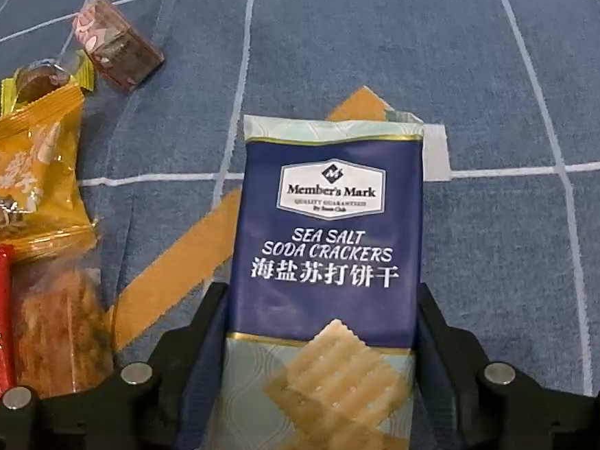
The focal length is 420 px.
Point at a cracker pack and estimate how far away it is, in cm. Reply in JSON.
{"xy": [310, 422], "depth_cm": 9.1}
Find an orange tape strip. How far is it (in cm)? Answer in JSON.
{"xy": [204, 245], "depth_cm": 14.4}
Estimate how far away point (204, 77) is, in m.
0.181
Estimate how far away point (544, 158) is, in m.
0.138
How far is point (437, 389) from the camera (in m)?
0.083
